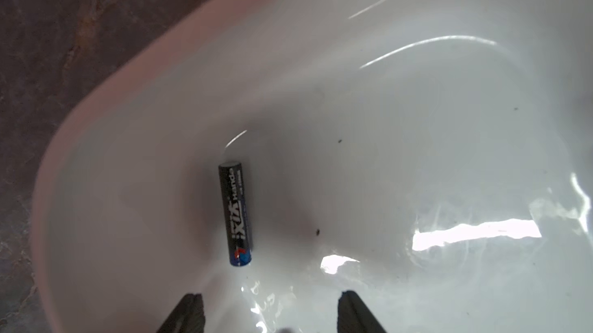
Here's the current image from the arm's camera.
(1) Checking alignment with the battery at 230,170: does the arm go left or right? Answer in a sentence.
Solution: Relative to the end effector, the battery at 230,170 falls on the left.
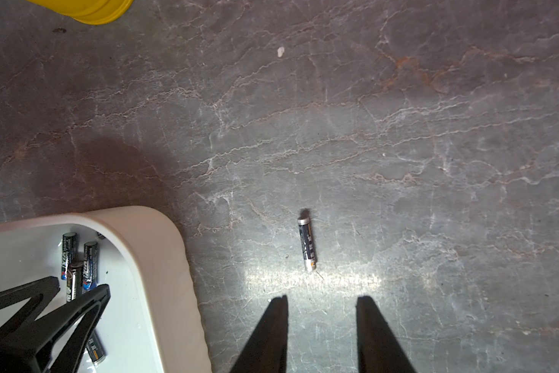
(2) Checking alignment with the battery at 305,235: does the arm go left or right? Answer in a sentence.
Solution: Relative to the end effector, the battery at 305,235 falls on the left.
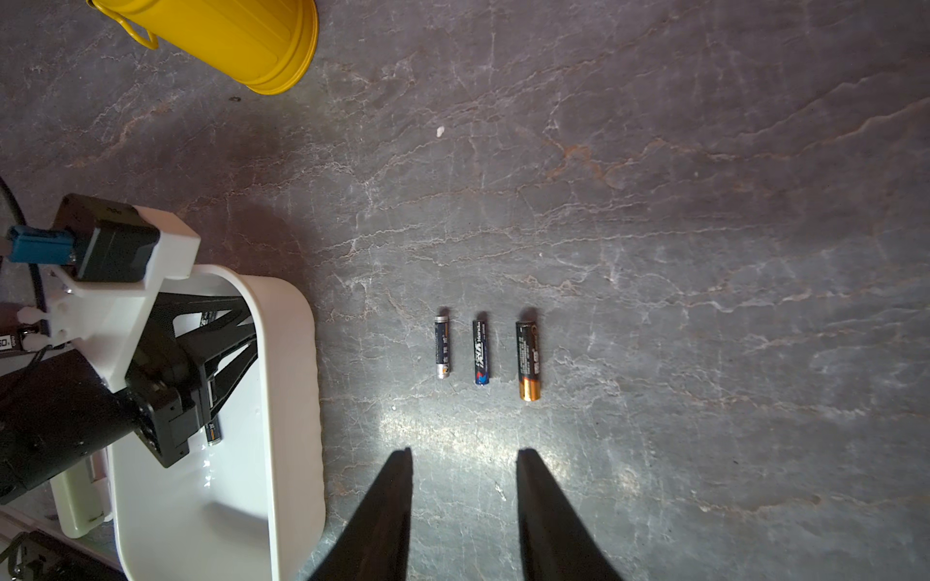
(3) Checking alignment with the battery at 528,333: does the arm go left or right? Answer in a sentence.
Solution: Relative to the end effector, the battery at 528,333 falls on the right.
